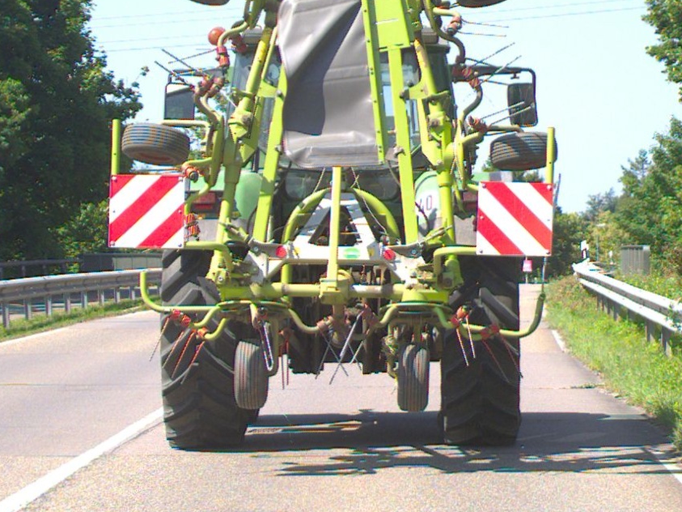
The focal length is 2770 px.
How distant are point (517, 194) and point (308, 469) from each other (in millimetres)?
2638

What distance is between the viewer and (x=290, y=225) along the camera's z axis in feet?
53.7

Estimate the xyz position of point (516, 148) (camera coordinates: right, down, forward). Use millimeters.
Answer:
(1001, -605, 15775)

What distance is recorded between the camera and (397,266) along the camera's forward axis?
1578 cm

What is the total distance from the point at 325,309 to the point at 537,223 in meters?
2.72

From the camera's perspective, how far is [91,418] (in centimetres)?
2176

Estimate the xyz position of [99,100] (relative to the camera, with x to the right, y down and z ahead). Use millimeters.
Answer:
(-5974, -3801, 68673)

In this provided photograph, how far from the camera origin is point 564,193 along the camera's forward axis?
1529 cm

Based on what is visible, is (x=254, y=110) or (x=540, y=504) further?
(x=254, y=110)

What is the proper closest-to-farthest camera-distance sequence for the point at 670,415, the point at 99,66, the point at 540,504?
the point at 540,504
the point at 670,415
the point at 99,66

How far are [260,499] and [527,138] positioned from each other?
268 cm

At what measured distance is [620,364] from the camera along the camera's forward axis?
94.5 ft

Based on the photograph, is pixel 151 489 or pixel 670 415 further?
pixel 670 415

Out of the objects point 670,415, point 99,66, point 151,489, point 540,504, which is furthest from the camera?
point 99,66

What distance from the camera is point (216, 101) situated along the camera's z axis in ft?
51.9

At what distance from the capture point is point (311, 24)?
50.0ft

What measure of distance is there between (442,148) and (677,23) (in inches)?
1288

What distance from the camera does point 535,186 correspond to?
1726 cm

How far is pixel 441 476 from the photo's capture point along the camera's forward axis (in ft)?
53.2

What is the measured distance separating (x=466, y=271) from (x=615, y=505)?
419 centimetres

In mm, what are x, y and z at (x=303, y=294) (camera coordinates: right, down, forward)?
(-214, 217, 15917)

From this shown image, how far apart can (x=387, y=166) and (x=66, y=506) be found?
8.29 ft

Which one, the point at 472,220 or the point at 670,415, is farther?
the point at 670,415
